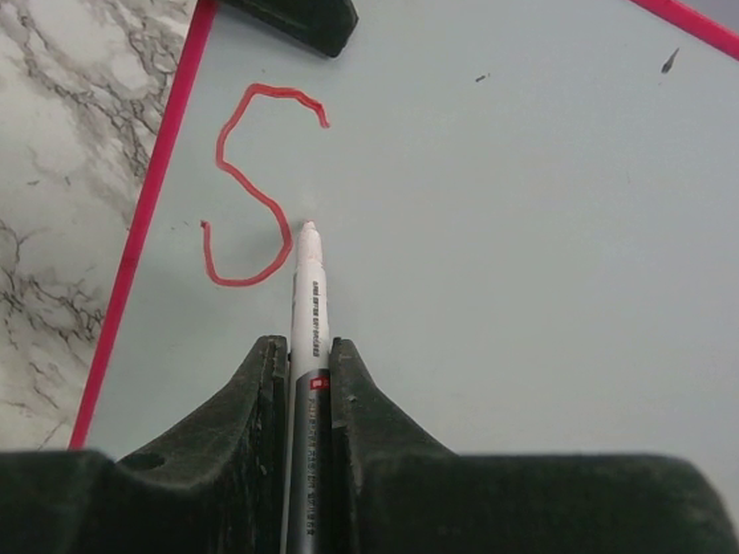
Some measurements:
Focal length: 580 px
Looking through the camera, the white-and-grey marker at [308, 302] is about 154 millimetres away.
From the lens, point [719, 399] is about 275 millimetres away.
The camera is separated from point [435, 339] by 238 millimetres.
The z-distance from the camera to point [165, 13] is 428 millimetres.
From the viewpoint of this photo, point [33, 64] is 366 millimetres away.
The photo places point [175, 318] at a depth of 217 millimetres.
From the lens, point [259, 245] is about 207 millimetres away.
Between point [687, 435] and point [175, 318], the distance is 244 millimetres.
